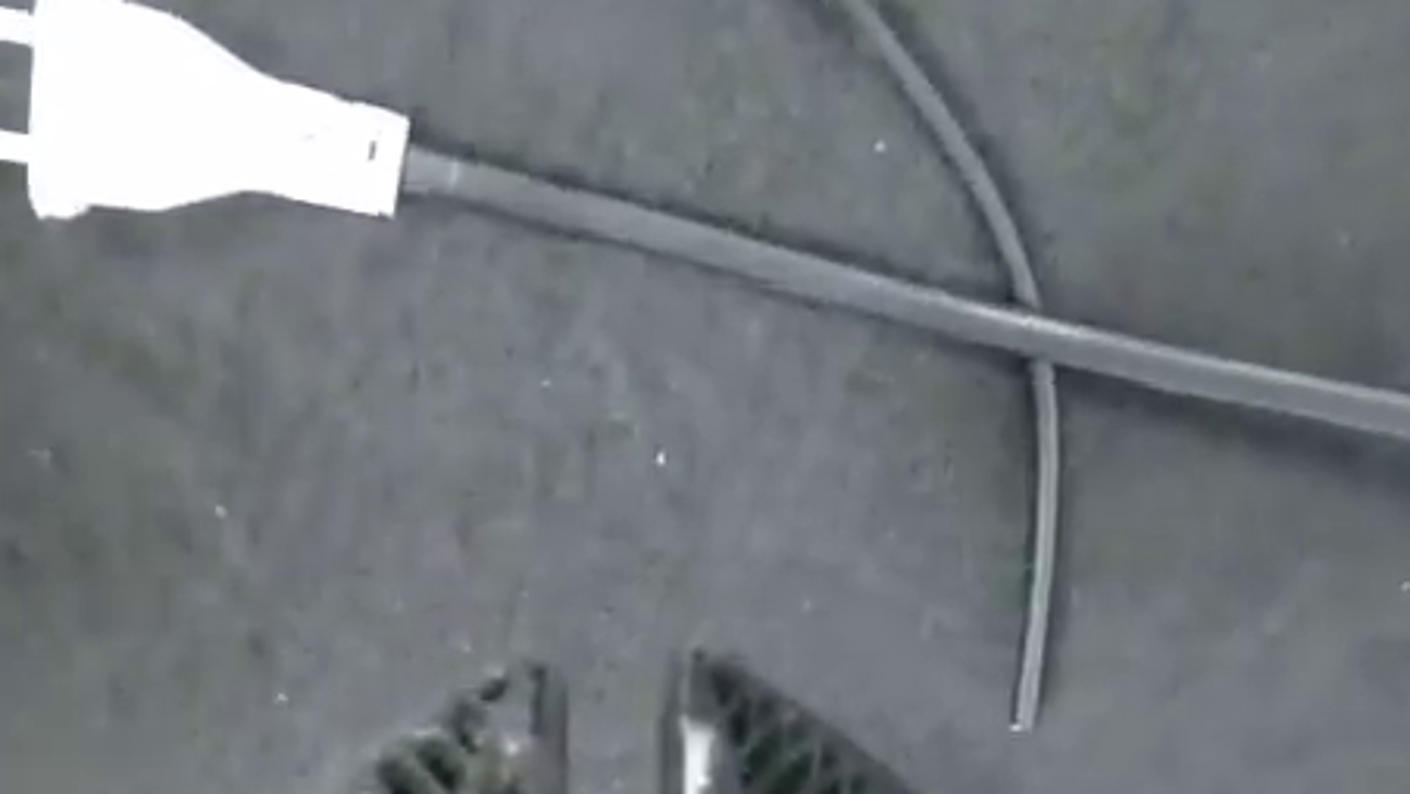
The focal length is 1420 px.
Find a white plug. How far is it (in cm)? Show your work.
Location: (148, 120)
Opposite edges: (153, 10), (153, 211)
Size in pixels = 211 - 10 = 201 px
Actual size ~ 2.2 cm
Depth = focal length * actual size / size in pixels = 1420 * 2.2 / 201 = 15.5 cm
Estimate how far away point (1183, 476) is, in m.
0.178
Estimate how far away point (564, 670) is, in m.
0.189
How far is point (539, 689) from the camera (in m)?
0.125
